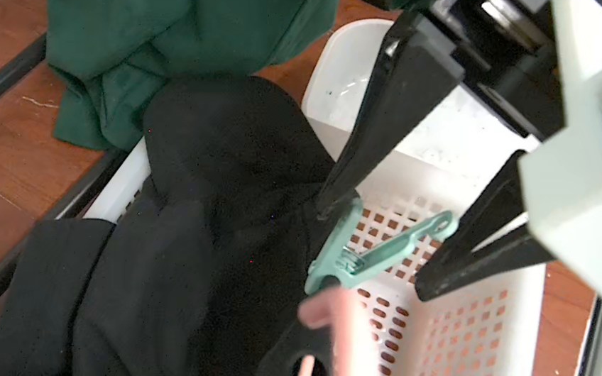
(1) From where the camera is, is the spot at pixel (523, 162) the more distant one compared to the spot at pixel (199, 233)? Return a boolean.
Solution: False
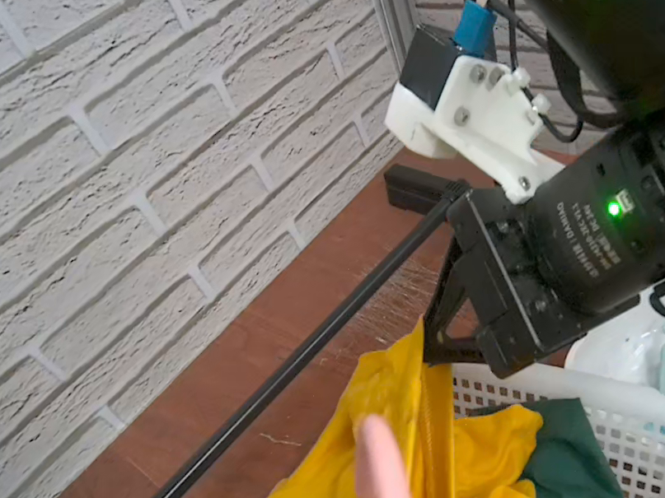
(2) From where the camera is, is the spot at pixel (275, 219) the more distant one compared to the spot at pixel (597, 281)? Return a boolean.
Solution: True
